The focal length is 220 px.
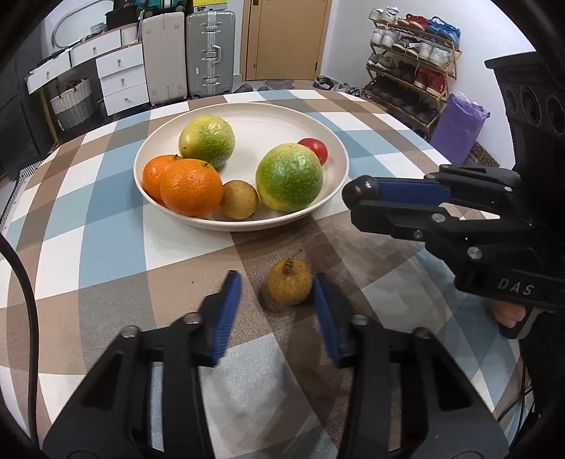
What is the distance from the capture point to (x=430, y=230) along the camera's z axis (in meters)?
0.083

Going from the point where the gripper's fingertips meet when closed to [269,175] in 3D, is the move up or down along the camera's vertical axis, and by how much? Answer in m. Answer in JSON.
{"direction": "up", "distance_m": 0.063}

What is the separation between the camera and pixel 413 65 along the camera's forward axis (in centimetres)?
99.6

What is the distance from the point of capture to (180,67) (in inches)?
44.01

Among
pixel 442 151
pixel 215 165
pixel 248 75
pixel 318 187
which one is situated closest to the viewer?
pixel 318 187

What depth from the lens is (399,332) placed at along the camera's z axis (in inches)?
2.64

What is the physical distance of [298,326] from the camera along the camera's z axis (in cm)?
11.5

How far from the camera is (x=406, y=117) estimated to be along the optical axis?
118.8 centimetres

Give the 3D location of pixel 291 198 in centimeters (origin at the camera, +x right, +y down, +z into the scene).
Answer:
(0.9, -1.4, 13.7)

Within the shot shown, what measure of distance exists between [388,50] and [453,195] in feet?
5.339

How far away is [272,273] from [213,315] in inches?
1.80

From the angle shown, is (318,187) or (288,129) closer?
(318,187)

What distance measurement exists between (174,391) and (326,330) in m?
0.063

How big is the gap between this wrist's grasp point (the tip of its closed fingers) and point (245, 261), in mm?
24

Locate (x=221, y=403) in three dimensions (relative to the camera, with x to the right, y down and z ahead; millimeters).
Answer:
(-29, 96, 81)

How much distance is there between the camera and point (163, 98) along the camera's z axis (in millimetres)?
1235

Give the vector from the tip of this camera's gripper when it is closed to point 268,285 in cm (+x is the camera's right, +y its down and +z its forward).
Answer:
(-0.4, 0.1, -1.4)

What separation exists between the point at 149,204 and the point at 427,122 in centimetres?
155.3

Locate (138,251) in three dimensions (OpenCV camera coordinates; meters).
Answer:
(-0.100, 0.023, 0.133)

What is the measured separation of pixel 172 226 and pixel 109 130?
25.8cm

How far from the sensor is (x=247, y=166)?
0.197 m

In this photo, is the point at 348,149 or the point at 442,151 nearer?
the point at 348,149

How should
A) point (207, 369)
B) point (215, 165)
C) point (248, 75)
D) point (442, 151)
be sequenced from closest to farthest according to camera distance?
1. point (207, 369)
2. point (215, 165)
3. point (442, 151)
4. point (248, 75)

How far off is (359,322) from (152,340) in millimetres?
79

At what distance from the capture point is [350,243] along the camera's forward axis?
15.7 centimetres

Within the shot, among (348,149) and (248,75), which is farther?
(248,75)

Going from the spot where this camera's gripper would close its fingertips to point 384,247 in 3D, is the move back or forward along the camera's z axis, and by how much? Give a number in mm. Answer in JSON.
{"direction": "forward", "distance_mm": 27}
